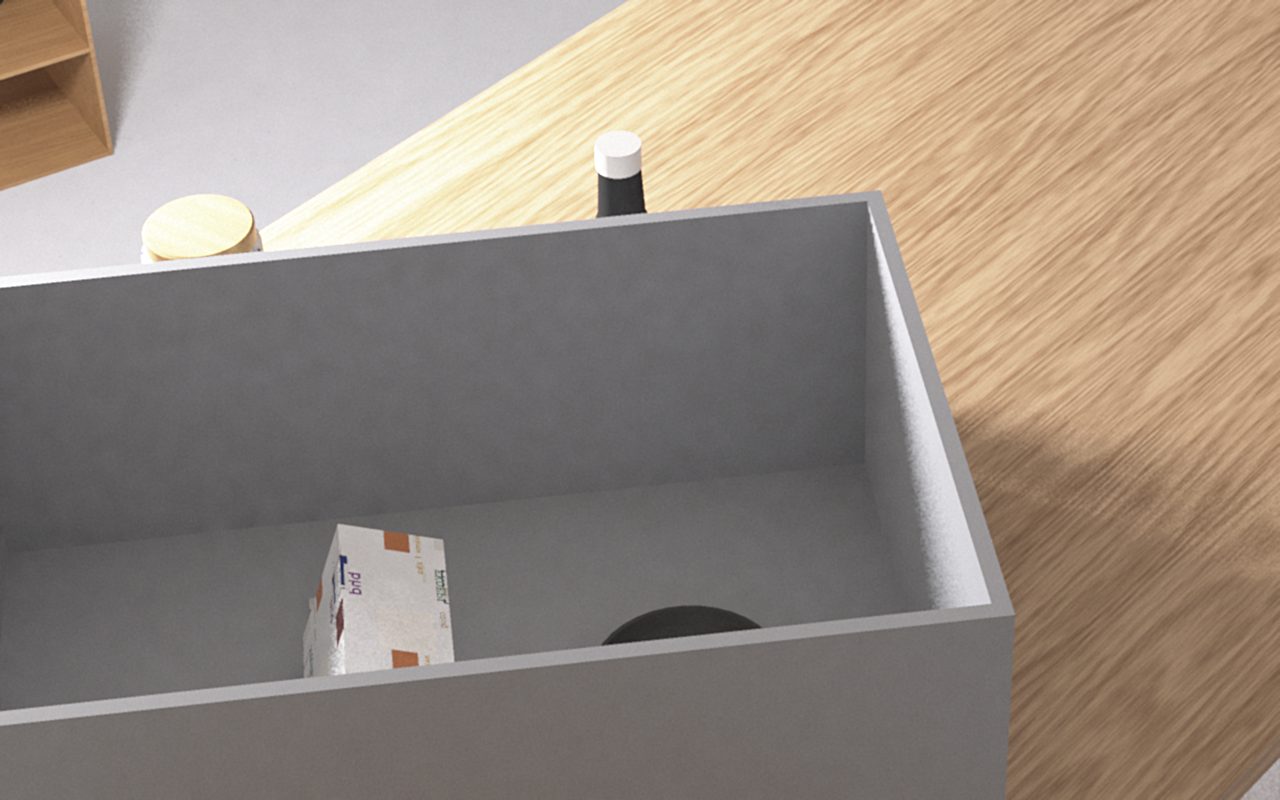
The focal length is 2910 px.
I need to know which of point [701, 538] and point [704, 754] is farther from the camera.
point [701, 538]
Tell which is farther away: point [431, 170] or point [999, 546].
point [431, 170]
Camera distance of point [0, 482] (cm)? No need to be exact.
roughly 191 centimeters
